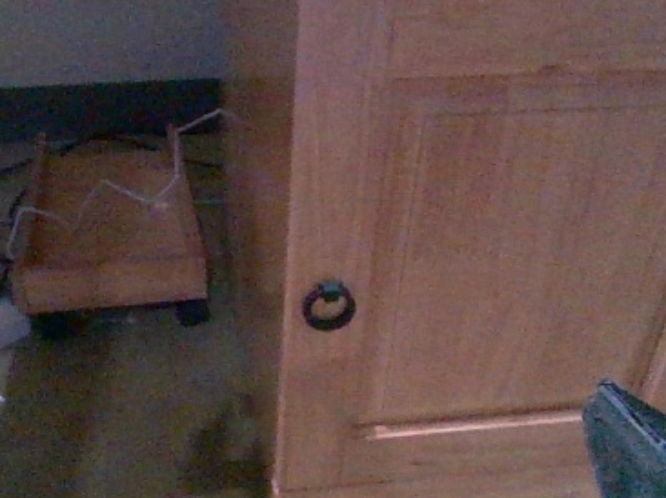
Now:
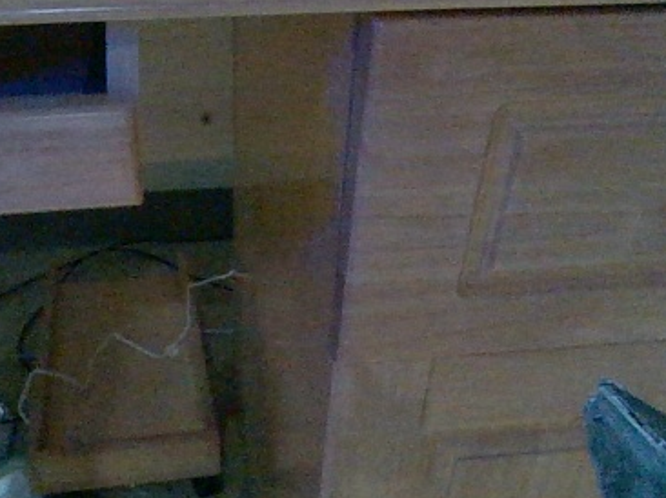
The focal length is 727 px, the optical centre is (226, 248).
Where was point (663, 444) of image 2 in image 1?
on the gripper
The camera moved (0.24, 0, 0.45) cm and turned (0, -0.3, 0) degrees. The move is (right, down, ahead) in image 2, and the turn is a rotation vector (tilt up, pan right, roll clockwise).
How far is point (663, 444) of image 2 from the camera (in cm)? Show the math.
In image 1: it moves with the camera, so can't triangulate
Depth by eye ≈ 8.5 cm
